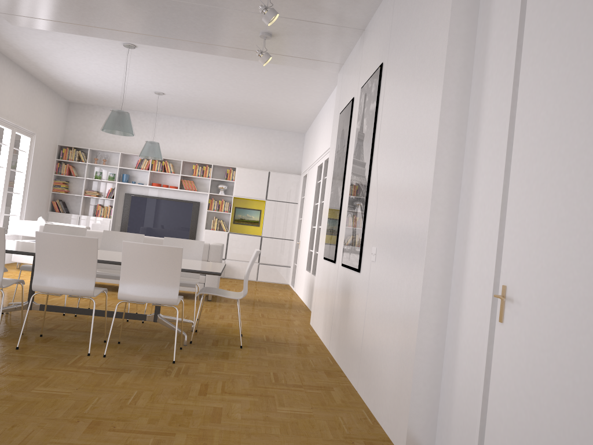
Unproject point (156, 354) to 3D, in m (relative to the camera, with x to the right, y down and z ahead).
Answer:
(-1.17, 1.20, 4.29)

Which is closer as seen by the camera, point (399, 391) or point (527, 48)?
point (527, 48)

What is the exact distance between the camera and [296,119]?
1064 centimetres

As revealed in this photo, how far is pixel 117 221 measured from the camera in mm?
11465

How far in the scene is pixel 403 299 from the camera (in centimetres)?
308

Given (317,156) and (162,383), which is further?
(317,156)

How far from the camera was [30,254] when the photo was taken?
437 centimetres

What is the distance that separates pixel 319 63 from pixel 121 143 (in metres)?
6.63

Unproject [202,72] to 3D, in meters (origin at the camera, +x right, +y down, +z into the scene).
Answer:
(-1.47, -2.20, 8.08)

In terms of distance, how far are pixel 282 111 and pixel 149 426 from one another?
793 centimetres

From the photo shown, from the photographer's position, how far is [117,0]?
5.32 metres

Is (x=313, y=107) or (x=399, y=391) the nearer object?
(x=399, y=391)

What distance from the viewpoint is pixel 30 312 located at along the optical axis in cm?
542

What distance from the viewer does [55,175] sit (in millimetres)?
11211

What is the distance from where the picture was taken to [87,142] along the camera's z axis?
37.9 ft

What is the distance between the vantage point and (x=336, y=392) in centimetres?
382

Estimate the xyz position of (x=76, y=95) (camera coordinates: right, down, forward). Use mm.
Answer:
(-4624, -2436, 10802)

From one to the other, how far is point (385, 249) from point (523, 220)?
4.96 ft

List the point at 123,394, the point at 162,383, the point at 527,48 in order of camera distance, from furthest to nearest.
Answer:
the point at 162,383 > the point at 123,394 > the point at 527,48

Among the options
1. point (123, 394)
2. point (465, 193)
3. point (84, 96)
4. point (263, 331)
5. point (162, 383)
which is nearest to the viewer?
point (465, 193)

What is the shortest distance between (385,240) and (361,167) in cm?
116

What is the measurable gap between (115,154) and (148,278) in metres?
8.15

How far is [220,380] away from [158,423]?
37.0 inches
